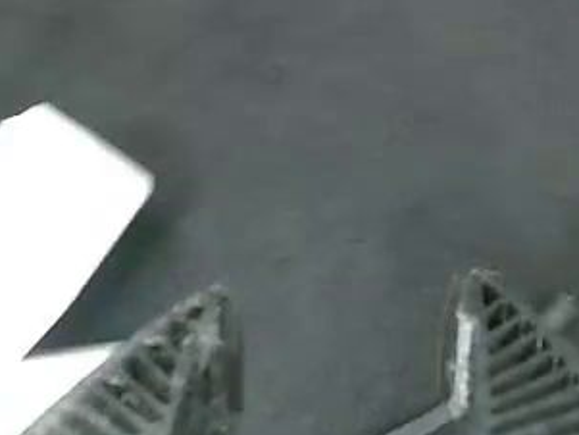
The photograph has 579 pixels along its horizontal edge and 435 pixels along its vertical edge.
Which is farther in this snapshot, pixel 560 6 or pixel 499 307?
pixel 560 6

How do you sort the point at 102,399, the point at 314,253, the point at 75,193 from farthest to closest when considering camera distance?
the point at 314,253 → the point at 75,193 → the point at 102,399

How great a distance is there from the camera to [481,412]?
0.101 m

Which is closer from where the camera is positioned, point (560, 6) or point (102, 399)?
point (102, 399)

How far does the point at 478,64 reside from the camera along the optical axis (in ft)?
0.683

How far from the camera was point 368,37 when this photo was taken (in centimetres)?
20.7

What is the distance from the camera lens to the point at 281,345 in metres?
0.201

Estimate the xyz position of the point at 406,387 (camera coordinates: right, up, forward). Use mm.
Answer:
(27, -39, 202)

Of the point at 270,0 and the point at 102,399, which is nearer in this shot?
the point at 102,399

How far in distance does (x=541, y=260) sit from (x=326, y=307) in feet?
0.172

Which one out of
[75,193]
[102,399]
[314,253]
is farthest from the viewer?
[314,253]

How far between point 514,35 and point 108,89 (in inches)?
3.84

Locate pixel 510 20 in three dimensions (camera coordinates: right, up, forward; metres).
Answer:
(0.054, 0.048, 0.209)

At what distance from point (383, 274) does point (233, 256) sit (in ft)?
0.115

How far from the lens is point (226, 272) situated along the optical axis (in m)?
0.201

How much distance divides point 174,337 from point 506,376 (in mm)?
44

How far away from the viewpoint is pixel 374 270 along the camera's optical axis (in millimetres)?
203

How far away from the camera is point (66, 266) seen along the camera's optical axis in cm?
17.9

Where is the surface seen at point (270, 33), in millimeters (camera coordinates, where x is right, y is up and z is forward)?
(-5, 43, 206)

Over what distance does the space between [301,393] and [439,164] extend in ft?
0.205

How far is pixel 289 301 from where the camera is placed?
0.202 m

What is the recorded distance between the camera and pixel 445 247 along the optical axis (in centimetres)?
20.5

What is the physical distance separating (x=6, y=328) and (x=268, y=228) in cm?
6.1
